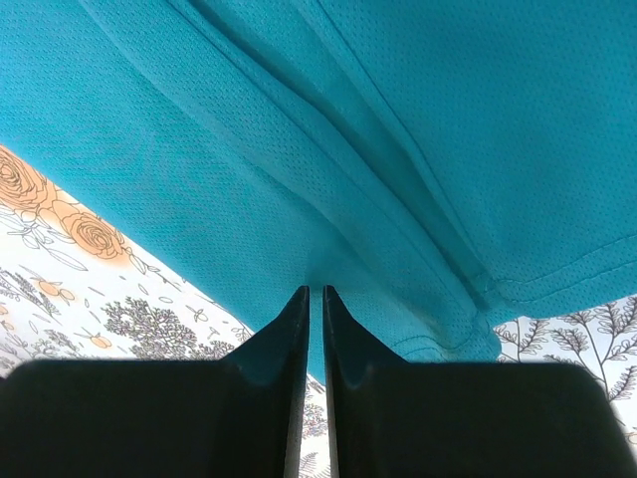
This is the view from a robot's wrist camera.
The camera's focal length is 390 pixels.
which of point (x=147, y=70) and point (x=407, y=367) does the camera see from farther away
=> Point (x=147, y=70).
farther from camera: point (x=339, y=262) than point (x=356, y=54)? True or false?
=> True.
Estimate how far point (x=339, y=262) lies from point (x=407, y=367) in the physical scene.
=> 10 centimetres.
